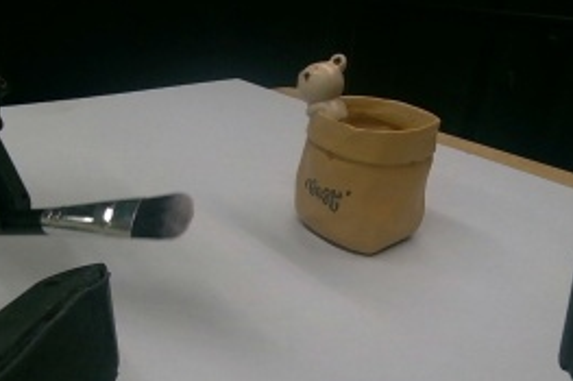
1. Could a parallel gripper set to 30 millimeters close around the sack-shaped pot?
no
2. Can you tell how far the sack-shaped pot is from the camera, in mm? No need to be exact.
approximately 261 millimeters
